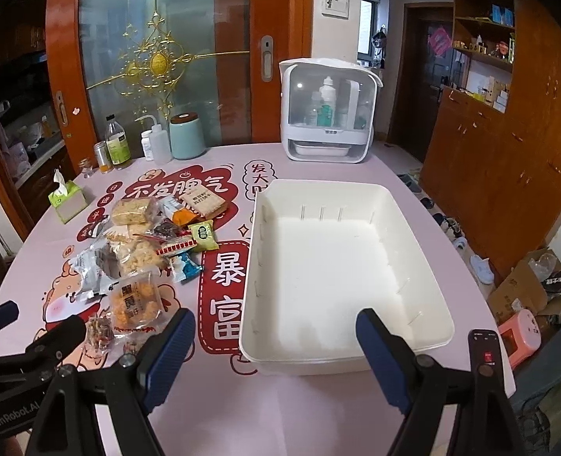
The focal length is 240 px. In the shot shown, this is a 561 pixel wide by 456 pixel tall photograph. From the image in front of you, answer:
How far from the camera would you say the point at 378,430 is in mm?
193

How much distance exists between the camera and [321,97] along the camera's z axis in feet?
1.923

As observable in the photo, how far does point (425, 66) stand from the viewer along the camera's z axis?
2057mm

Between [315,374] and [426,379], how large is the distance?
0.226 metres

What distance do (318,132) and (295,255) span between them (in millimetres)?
369

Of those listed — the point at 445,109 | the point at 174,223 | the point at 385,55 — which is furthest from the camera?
the point at 385,55

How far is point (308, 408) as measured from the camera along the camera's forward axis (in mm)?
224

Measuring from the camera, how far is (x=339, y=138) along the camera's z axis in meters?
0.617

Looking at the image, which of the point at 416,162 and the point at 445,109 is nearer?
the point at 445,109

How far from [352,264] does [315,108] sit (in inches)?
17.53

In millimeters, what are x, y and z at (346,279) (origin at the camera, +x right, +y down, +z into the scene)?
(108, 82, 371)

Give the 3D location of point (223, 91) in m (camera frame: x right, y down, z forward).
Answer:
(-0.189, -0.465, 0.700)

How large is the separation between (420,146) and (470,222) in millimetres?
1502

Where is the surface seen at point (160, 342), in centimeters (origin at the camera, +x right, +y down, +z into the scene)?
(-4.9, 4.6, 8.1)

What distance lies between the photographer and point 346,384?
245 millimetres

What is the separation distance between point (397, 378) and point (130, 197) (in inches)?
26.29

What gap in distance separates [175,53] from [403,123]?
315.5cm

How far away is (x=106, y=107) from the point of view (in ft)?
2.023

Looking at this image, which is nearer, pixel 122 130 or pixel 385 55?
pixel 122 130

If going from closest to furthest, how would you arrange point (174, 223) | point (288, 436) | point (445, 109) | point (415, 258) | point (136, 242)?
1. point (288, 436)
2. point (415, 258)
3. point (136, 242)
4. point (174, 223)
5. point (445, 109)

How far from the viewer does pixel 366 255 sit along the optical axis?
409 mm

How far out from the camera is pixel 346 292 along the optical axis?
353 millimetres

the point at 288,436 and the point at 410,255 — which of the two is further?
the point at 410,255
